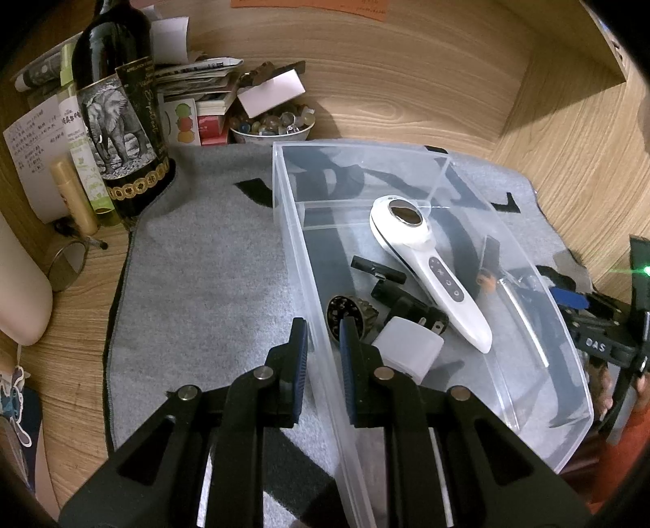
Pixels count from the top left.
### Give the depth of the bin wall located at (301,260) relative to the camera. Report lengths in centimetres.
10.7 centimetres.

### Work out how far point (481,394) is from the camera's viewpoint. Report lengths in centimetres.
14.3 centimetres.

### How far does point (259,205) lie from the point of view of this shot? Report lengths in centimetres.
22.1 centimetres.

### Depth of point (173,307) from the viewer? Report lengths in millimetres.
154 millimetres.

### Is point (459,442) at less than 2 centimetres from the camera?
No.

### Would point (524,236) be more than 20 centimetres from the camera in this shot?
Yes.

